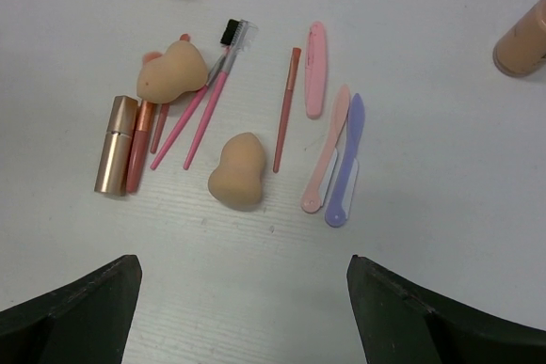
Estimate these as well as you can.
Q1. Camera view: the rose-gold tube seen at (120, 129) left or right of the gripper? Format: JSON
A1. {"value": "left"}

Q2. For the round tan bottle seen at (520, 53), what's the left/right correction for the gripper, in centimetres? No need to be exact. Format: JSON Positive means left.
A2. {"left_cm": -20}

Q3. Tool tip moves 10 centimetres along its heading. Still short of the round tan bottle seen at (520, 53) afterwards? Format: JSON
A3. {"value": true}

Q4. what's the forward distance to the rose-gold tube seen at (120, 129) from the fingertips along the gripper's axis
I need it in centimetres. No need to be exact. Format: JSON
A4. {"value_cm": 16}

